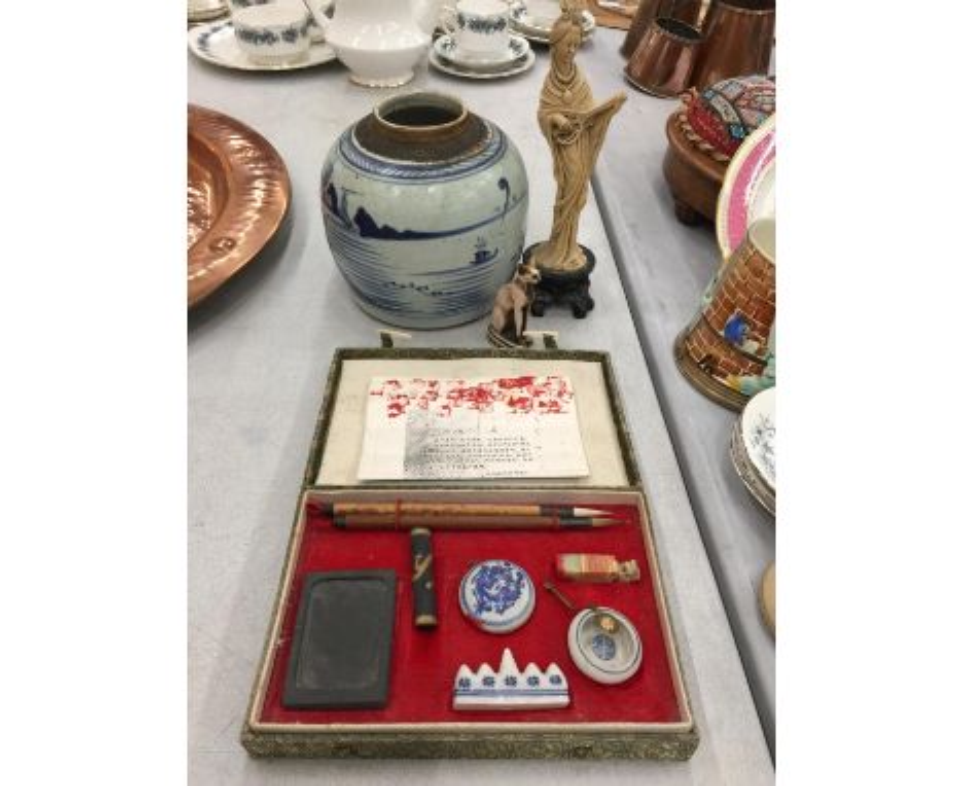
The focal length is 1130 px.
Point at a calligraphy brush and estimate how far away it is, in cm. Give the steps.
Location: (457, 509)
Edges: (319, 507), (610, 513)
Size in the image = sqrt((610 - 319)^2 + (513 - 507)^2) = 291 px
Real size: about 21.1 cm
Distance = focal length * real size / size in the image = 1130 * 21.1 / 291 = 81.9 cm
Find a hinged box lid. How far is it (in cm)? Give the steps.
Location: (470, 365)
Edges: (322, 410), (622, 414)
Size in the image = sqrt((622 - 322)^2 + (414 - 410)^2) = 300 px
Real size: about 24.2 cm
Distance = focal length * real size / size in the image = 1130 * 24.2 / 300 = 91.2 cm
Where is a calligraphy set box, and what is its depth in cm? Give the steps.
Location: (472, 570)
Edges: (464, 756), (480, 352)
Size in the image = sqrt((480 - 464)^2 + (756 - 352)^2) = 404 px
Real size: about 28.2 cm
Distance = focal length * real size / size in the image = 1130 * 28.2 / 404 = 78.9 cm
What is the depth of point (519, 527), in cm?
82.3
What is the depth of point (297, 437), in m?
0.93
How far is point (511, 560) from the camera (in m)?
0.81
